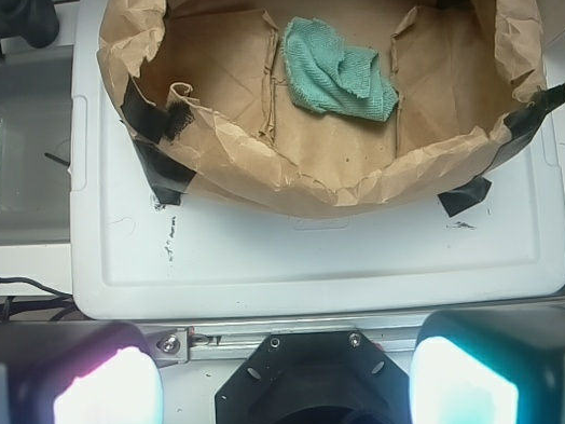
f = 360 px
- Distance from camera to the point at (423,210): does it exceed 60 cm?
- No
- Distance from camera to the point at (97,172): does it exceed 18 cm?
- Yes
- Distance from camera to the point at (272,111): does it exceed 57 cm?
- No
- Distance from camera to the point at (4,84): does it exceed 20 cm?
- Yes
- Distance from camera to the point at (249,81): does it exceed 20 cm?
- Yes
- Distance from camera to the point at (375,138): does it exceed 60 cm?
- No
